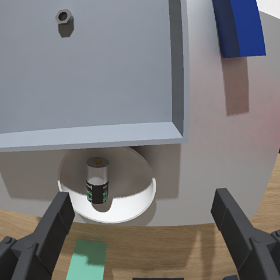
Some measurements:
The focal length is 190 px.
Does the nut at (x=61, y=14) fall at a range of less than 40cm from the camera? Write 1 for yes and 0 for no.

1

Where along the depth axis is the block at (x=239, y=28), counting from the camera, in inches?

about 5.4in

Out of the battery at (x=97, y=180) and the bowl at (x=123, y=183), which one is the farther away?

the bowl

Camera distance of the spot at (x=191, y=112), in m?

about 0.205m

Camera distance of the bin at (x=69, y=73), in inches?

about 7.3in

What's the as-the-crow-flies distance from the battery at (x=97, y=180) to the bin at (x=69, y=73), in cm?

about 11.8cm

